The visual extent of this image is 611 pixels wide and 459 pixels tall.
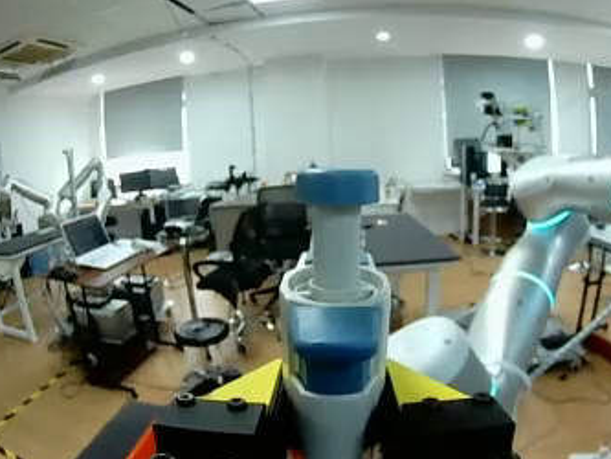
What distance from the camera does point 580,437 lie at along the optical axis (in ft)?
4.144

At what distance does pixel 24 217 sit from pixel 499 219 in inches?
240.77

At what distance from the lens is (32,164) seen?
4434mm

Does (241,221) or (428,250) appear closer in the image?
(428,250)

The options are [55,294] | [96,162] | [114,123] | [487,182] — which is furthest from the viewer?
[114,123]

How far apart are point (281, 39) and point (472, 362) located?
4.374 metres

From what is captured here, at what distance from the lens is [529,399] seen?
1645 mm

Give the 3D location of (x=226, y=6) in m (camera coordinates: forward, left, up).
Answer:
(3.052, 0.740, 1.995)

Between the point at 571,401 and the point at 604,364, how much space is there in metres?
0.470

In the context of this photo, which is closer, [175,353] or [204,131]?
[175,353]

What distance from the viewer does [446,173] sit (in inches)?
196.58

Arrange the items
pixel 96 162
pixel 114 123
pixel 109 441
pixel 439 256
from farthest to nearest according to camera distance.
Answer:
pixel 114 123, pixel 96 162, pixel 439 256, pixel 109 441

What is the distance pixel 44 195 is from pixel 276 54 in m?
3.451

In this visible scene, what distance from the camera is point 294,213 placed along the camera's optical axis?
3269 millimetres

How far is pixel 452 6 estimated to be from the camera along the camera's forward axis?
3047mm

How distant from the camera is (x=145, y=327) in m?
2.668

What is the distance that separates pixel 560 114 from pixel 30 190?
6.191m

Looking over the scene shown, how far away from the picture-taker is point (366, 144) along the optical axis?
5.049 m

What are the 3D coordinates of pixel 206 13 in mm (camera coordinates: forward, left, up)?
(3193, 964, 2017)

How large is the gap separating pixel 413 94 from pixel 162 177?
3756mm

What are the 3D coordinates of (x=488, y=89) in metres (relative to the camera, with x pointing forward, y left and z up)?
(4.686, -2.503, 1.928)

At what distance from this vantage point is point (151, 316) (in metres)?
2.641

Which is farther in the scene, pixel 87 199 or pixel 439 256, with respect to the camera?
pixel 87 199
